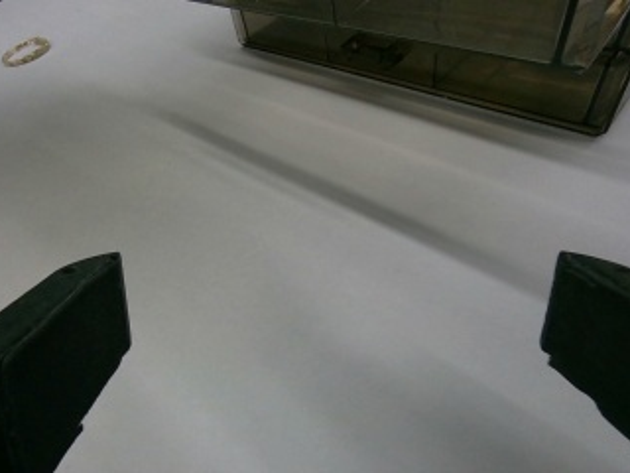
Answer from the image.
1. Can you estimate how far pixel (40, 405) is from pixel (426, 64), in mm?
223
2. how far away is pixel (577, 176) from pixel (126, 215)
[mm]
200
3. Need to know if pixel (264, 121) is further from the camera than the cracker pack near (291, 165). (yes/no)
Cracker pack not found.
